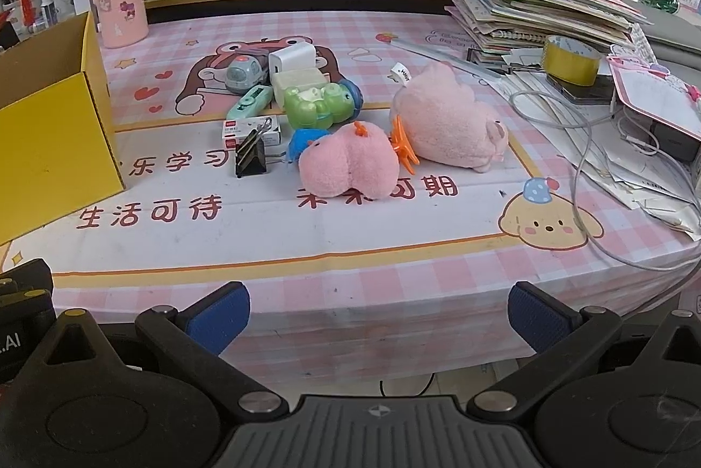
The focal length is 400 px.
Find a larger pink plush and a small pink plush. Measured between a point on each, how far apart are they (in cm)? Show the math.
Larger pink plush: at (445, 126), depth ≈ 33.0 cm
Small pink plush: at (349, 167), depth ≈ 30.8 cm
Gap in the image plane ≈ 8.6 cm
Depth gap = 33.0 − 30.8 = 2.2 cm
Total distance = √(gap in the image plane² + depth gap²) = √(8.6² + 2.2²) = 8.9 cm
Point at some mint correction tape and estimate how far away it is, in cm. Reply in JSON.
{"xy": [252, 99], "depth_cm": 39.7}
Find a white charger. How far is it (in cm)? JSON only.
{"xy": [291, 57], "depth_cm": 42.9}
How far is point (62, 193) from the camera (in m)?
0.265
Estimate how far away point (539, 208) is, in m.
0.337
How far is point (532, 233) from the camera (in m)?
0.313
